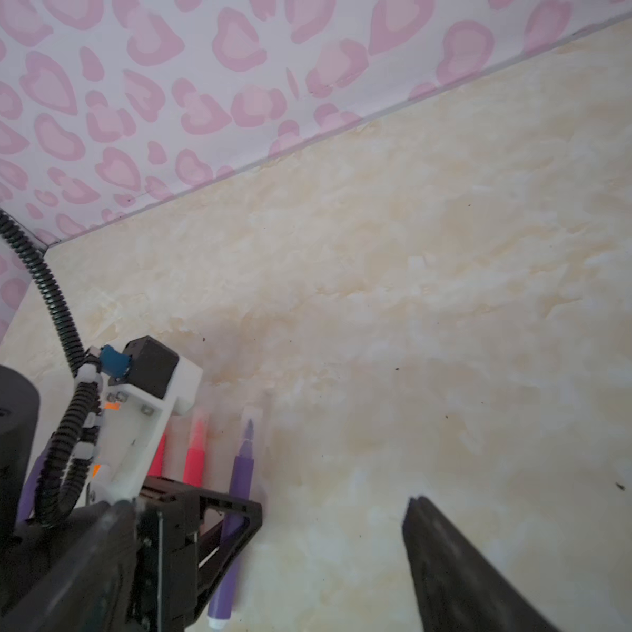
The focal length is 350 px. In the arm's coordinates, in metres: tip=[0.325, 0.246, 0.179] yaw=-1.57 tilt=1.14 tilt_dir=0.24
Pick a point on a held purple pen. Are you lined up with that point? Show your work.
Held purple pen: at (240, 475)
Going straight down, the gripper lands at: (391, 555)
Gap right in the picture ≈ -0.097 m
Gap up in the picture ≈ 0.050 m
Picture right, in the arm's axes = (cos(yaw), sin(yaw)) = (cos(-1.57), sin(-1.57)) = (0.001, -1.000)
Picture up, in the arm's axes = (-sin(yaw), cos(yaw)) = (1.000, 0.001)
Move = gap right * picture right + gap up * picture up = -0.097 * (0.001, -1.000) + 0.050 * (1.000, 0.001) = (0.050, 0.097) m
Goal = tip + move = (0.325, 0.246) + (0.050, 0.097) = (0.375, 0.343) m
Distance to move = sqrt(0.050^2 + 0.097^2) = 0.109 m
Lined up (within 0.02 m)? 0.109 >= 0.02, so no
